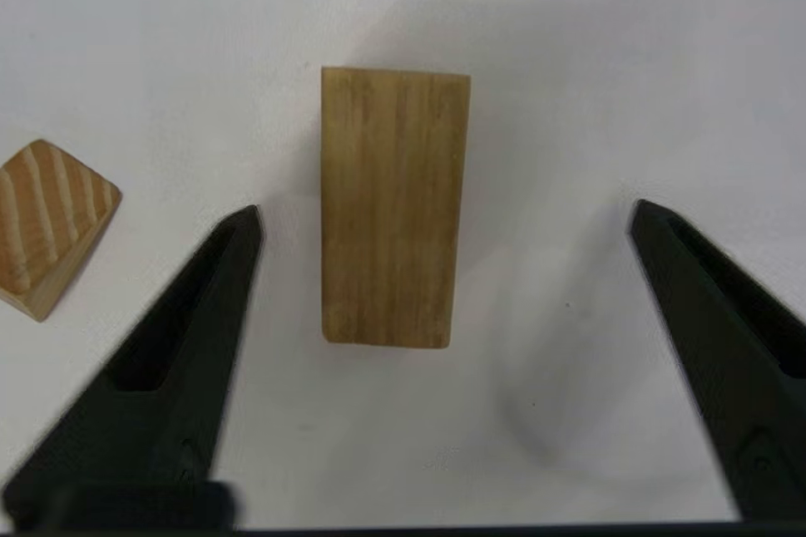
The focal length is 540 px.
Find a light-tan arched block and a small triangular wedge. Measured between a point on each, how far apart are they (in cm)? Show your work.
Light-tan arched block: at (393, 204), depth: about 11.2 cm
Small triangular wedge: at (24, 224), depth: about 12.7 cm
Gap in the image plane: about 8.9 cm
Depth gap = 12.7 - 11.2 = 1.5 cm
Straight-line distance = sqrt(gap in the image plane^2 + depth gap^2) = sqrt(8.9^2 + 1.5^2) = 9.0 cm
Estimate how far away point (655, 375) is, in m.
0.16
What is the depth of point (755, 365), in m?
0.08
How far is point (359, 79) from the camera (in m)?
0.10
